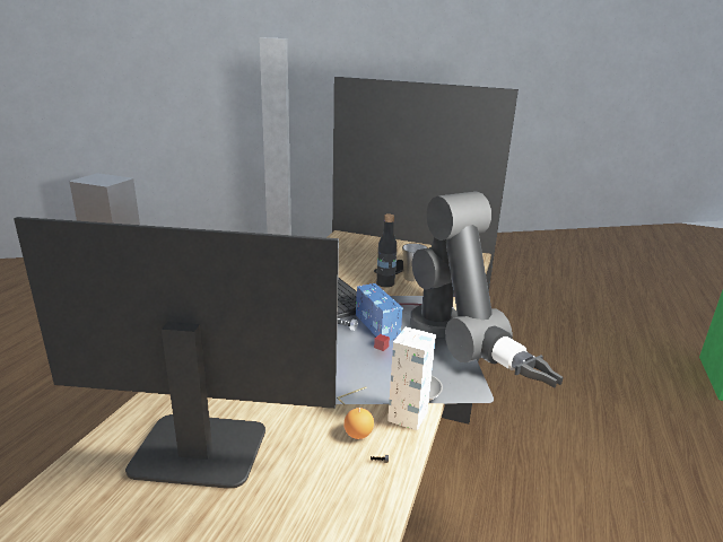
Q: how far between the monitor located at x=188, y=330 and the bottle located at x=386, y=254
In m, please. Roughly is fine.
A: 0.9 m
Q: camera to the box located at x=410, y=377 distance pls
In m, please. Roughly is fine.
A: 1.0 m
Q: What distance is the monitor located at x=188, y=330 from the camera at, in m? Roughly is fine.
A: 0.9 m
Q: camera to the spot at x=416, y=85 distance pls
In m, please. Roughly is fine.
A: 1.9 m
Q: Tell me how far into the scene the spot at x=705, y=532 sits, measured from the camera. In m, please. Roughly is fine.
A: 1.8 m
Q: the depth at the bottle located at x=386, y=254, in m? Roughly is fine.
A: 1.6 m
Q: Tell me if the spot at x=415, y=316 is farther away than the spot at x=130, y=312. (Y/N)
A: Y
